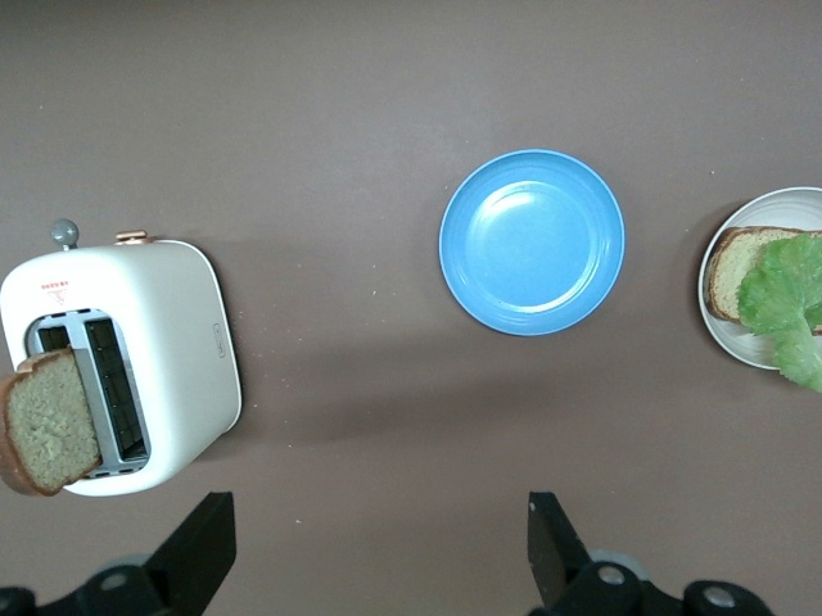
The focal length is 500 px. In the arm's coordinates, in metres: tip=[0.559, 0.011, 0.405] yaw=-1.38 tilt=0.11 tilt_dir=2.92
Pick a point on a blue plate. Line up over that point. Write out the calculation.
Blue plate: at (532, 234)
Where the gripper would land: (422, 300)
Error right in the picture ≈ 0.122 m
Error up in the picture ≈ 0.073 m
Picture right, in the arm's axes = (cos(yaw), sin(yaw)) = (cos(-1.38), sin(-1.38)) = (0.190, -0.982)
Picture up, in the arm's axes = (-sin(yaw), cos(yaw)) = (0.982, 0.190)
Move = error right * picture right + error up * picture up = 0.122 * (0.190, -0.982) + 0.073 * (0.982, 0.190) = (0.095, -0.106) m
Target = tip + move = (0.559, 0.011) + (0.095, -0.106) = (0.654, -0.095) m
Length of the move = sqrt(0.095^2 + (-0.106)^2) = 0.142 m
Lined up before the move (within 0.02 m)? 0.142 >= 0.02, so no
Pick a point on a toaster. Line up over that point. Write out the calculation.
Toaster: at (135, 307)
Where the gripper would land: (422, 300)
Error right in the picture ≈ -0.235 m
Error up in the picture ≈ 0.023 m
Picture right, in the arm's axes = (cos(yaw), sin(yaw)) = (cos(-1.38), sin(-1.38)) = (0.190, -0.982)
Picture up, in the arm's axes = (-sin(yaw), cos(yaw)) = (0.982, 0.190)
Move = error right * picture right + error up * picture up = -0.235 * (0.190, -0.982) + 0.023 * (0.982, 0.190) = (-0.022, 0.235) m
Target = tip + move = (0.559, 0.011) + (-0.022, 0.235) = (0.537, 0.246) m
Length of the move = sqrt((-0.022)^2 + 0.235^2) = 0.236 m
Lined up before the move (within 0.02 m)? 0.236 >= 0.02, so no
